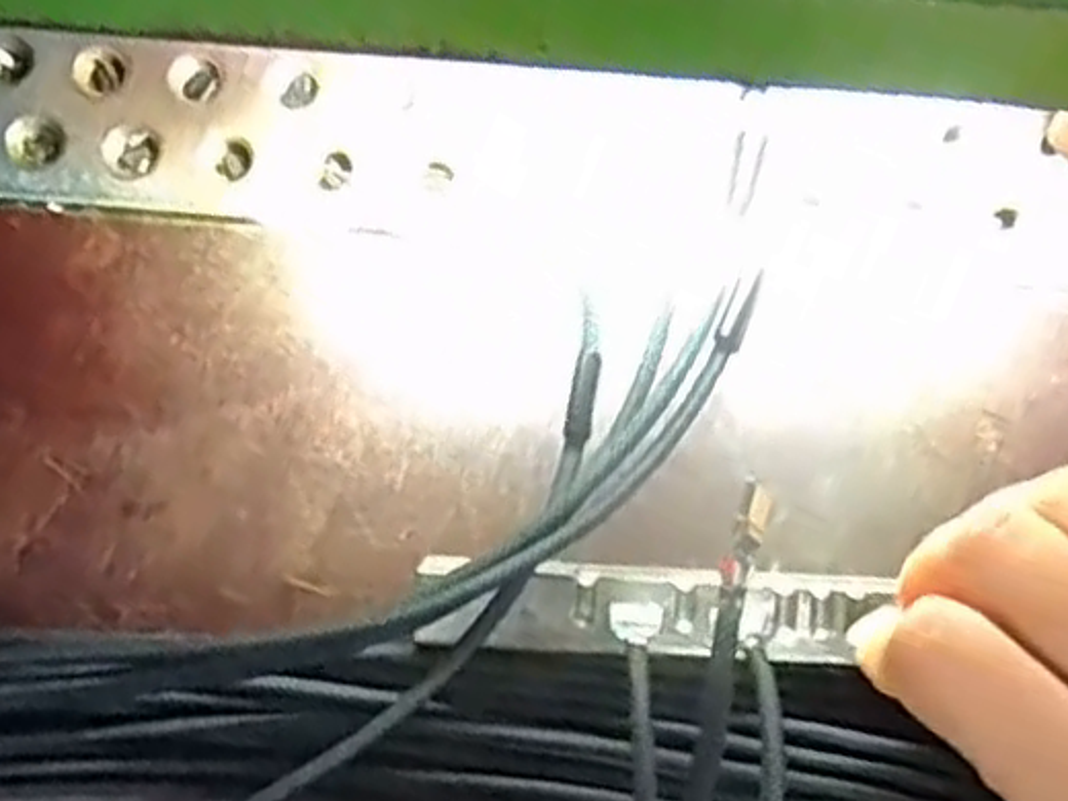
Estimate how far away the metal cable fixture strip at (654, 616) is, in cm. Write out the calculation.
Opposite edges: (415, 577), (890, 598)
Actual size ~ 10.4 cm
Size in the image = sqrt((890 - 415)**2 + (598 - 577)**2) = 475 px
Focal length ~ 1270 px
Distance = focal length * actual size / size in the image = 1270 * 10.4 / 475 = 27.8 cm
